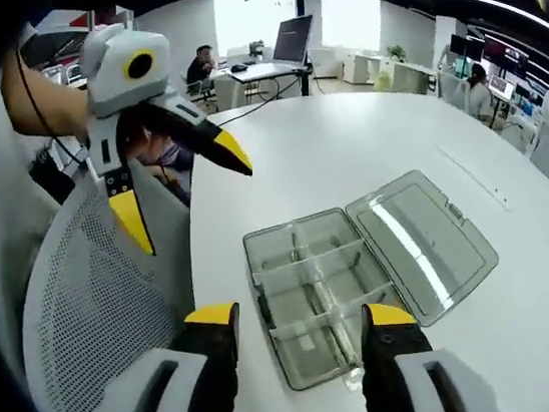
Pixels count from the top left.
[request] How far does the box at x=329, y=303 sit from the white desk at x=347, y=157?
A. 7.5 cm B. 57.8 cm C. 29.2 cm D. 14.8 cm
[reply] C
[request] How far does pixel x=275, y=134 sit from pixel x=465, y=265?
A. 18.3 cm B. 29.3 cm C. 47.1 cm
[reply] C
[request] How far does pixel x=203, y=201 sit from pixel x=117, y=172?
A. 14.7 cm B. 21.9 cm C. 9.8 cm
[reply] B
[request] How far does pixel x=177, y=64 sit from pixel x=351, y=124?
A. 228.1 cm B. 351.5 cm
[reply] B
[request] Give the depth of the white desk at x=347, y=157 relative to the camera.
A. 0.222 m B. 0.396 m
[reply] B
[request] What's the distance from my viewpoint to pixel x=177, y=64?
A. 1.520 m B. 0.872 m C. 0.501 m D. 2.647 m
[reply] D
